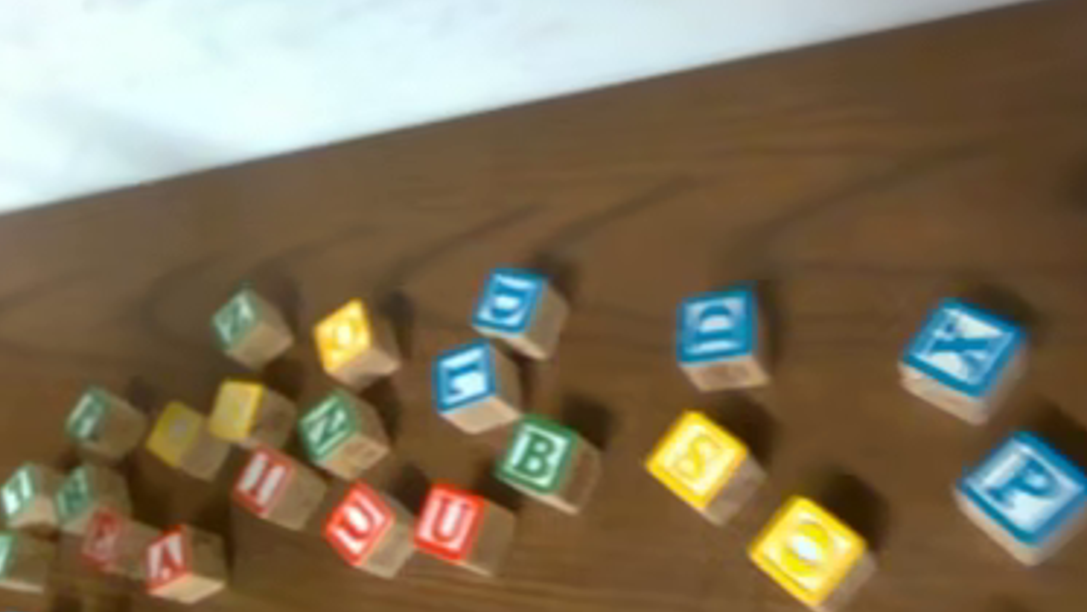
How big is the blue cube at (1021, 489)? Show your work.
Physical size ~ 3.4 cm
Opposite edges: (989, 457), (1067, 535)
Size in pixels = sqrt((1067 - 989)**2 + (535 - 457)**2) = 110 px
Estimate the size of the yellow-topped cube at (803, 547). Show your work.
Physical size ~ 3.8 cm
Opposite edges: (773, 522), (856, 591)
Size in pixels = sqrt((856 - 773)**2 + (591 - 522)**2) = 108 px
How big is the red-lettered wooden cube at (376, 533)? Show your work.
Physical size ~ 4.0 cm
Opposite edges: (333, 512), (408, 549)
Size in pixels = sqrt((408 - 333)**2 + (549 - 512)**2) = 84 px
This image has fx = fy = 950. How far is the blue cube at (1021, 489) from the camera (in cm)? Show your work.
Depth = focal length * physical size / size in pixels = 950 * 3.4 / 110 = 29.4 cm
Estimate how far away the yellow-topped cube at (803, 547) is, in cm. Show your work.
Depth = focal length * physical size / size in pixels = 950 * 3.8 / 108 = 33.4 cm
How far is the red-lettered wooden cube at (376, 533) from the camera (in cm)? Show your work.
Depth = focal length * physical size / size in pixels = 950 * 4.0 / 84 = 45.2 cm
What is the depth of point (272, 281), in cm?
56.8
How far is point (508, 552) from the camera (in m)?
0.43
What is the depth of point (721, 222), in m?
0.43
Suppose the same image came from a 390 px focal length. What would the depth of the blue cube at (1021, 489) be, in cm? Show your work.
Depth = focal length * physical size / size in pixels = 390 * 3.4 / 110 = 12.1 cm
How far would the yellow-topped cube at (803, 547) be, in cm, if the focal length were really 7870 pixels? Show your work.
Depth = focal length * physical size / size in pixels = 7870 * 3.8 / 108 = 276.9 cm
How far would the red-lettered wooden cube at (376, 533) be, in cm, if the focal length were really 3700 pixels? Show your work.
Depth = focal length * physical size / size in pixels = 3700 * 4.0 / 84 = 176.2 cm
